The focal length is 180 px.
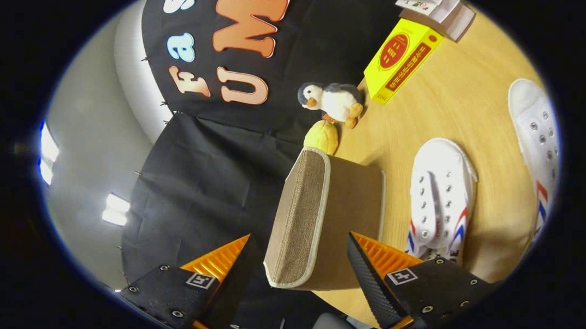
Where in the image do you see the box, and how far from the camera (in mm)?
(321, 221), 244 mm

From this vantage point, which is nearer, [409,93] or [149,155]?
[409,93]

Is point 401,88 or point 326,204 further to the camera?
point 401,88

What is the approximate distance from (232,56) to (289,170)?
0.85 metres

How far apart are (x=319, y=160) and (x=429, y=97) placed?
0.23 m

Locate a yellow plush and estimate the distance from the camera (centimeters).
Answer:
[322,137], 59.9 centimeters

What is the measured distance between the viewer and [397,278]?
0.06 m

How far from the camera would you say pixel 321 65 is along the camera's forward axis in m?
0.61

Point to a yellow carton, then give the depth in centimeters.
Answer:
(401,61), 25.2 centimeters

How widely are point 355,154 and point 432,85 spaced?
30.1 centimetres

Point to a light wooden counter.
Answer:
[468,97]

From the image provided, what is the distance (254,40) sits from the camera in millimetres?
538

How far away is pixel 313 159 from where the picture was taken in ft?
0.96

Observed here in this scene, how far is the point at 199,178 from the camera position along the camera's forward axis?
1.07 metres

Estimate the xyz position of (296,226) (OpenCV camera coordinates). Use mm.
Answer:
(4, 99, 237)

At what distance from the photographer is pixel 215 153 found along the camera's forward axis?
1.16 meters

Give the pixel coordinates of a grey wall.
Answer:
(87, 140)

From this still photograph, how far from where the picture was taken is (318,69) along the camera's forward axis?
0.64 metres

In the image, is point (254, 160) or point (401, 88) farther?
point (254, 160)

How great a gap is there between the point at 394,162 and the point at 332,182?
0.406 feet

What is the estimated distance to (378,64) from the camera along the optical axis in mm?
364

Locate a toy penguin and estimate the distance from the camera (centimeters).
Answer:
[333,102], 50.2 centimeters

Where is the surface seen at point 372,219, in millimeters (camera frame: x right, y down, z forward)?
(131, 105, 264)
